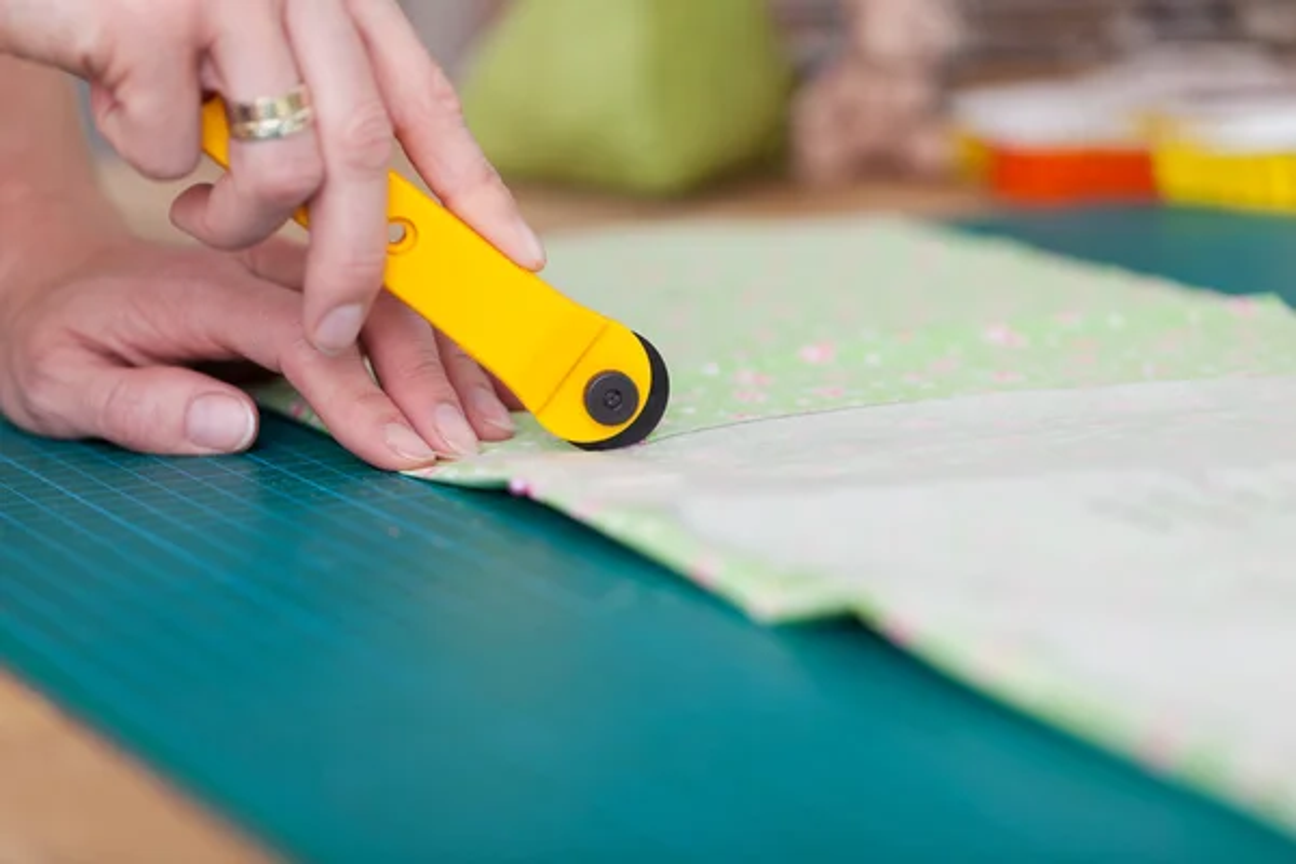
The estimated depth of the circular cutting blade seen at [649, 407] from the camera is 73 cm.
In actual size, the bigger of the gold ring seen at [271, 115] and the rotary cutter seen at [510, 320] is the rotary cutter.
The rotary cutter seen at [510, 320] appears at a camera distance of 71 cm.
